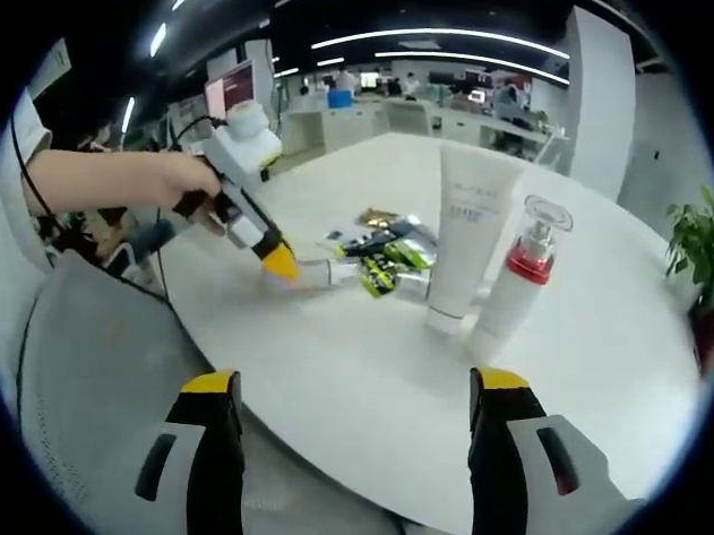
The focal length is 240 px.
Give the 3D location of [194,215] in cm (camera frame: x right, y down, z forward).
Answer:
(-19.0, -6.1, 22.9)

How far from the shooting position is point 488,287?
0.949 feet

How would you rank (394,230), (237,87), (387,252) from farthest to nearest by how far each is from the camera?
(237,87) > (394,230) > (387,252)

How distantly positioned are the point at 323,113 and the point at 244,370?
9.970 ft

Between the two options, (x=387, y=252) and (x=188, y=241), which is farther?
(x=188, y=241)

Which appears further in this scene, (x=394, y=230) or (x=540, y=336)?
(x=394, y=230)

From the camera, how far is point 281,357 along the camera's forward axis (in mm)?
236

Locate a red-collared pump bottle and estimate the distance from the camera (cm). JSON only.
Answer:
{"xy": [519, 281], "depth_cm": 14.3}

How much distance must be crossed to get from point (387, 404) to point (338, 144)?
2915 mm

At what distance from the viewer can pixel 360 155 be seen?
758mm

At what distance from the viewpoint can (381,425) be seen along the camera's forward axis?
7.05 inches

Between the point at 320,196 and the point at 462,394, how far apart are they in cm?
47.4

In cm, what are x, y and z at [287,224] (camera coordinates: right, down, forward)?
(-13.1, -8.2, 44.1)

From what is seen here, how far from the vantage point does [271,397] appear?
202mm

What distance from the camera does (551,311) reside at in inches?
9.68

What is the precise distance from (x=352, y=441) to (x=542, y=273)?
0.663ft

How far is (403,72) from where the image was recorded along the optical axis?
3.511 meters

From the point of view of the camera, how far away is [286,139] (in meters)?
3.118
